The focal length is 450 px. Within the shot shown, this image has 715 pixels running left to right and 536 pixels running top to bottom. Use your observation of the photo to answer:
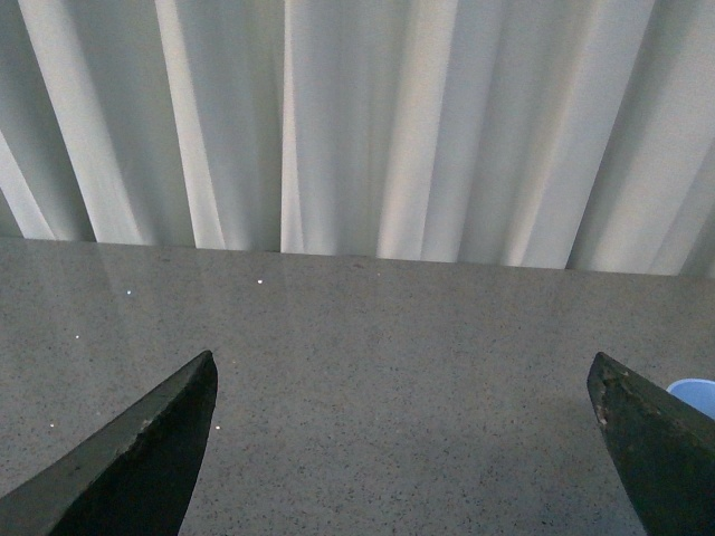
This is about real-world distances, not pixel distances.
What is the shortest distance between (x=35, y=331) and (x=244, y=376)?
266mm

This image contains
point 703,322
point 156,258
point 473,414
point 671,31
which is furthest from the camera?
point 156,258

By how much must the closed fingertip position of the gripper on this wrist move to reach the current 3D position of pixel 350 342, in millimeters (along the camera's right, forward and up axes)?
(-17, 419, -57)

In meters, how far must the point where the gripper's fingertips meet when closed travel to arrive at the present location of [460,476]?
0.32

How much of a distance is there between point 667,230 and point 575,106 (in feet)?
0.80

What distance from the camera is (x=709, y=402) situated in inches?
13.45

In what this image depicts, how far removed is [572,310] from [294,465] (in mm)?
415

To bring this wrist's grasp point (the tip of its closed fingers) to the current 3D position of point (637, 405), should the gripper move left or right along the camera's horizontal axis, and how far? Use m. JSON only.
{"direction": "right", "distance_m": 0.044}

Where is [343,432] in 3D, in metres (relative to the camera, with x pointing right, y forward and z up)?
(-0.013, 0.412, -0.146)

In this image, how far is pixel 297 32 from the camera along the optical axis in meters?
0.49

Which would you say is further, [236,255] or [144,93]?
[236,255]

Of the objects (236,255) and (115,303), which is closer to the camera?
(115,303)

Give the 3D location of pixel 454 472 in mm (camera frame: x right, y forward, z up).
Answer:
(83, 378, -169)

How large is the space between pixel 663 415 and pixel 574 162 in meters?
0.58

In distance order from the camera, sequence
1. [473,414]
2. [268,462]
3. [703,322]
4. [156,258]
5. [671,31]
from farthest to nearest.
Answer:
1. [156,258]
2. [703,322]
3. [671,31]
4. [473,414]
5. [268,462]

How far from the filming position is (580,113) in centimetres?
53.9

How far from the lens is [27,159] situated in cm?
62.4

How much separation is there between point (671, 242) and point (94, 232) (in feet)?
2.92

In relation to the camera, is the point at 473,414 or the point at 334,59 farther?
the point at 334,59

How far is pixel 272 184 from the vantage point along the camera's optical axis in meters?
0.66

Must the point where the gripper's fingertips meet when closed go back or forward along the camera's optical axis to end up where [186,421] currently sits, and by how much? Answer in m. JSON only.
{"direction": "back", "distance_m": 0.019}

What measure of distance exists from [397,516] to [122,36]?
2.017 feet

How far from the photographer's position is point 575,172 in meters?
0.59

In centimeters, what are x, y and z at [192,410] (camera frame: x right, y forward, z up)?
(-3.2, 8.5, -2.6)

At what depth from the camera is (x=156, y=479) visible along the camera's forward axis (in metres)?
0.07

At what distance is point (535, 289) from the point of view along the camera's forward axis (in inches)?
24.92

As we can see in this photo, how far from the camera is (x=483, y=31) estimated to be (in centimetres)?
50.6
